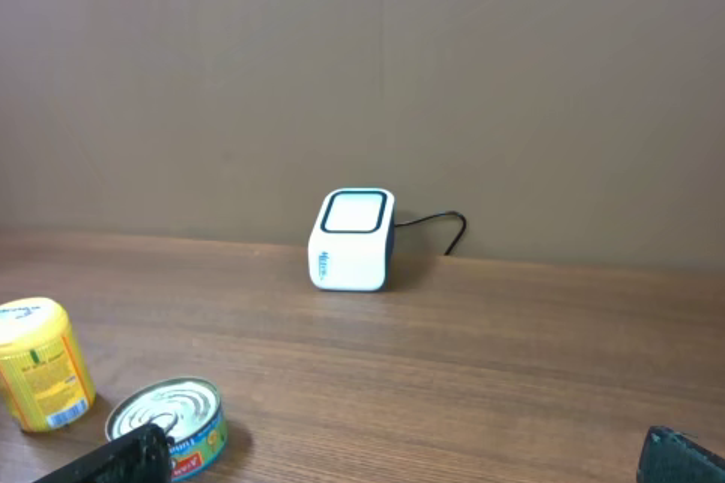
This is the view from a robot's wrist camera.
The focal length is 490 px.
Printed on a clear overhead transparency and flipped over, which side of the yellow can located at column 23, row 336 would the tin can located at column 176, row 405 show up on, left or right?
1) left
2) right
=> 1) left
Turned a quarter turn counterclockwise, would the tin can located at column 176, row 405 sit above the yellow can located at column 23, row 336 in the picture?
1) no
2) yes
=> 2) yes
